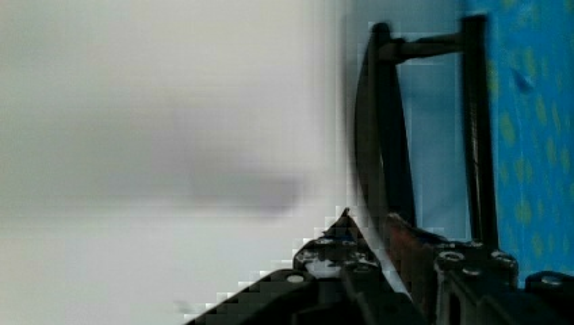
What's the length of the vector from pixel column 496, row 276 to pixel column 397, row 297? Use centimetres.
4.0 cm
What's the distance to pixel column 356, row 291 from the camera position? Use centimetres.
9.4 cm
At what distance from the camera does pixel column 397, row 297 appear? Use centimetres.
8.7 cm
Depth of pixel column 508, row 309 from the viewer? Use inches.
3.6 in
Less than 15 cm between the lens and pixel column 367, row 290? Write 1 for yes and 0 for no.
1
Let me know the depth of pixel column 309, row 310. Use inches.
4.1 in
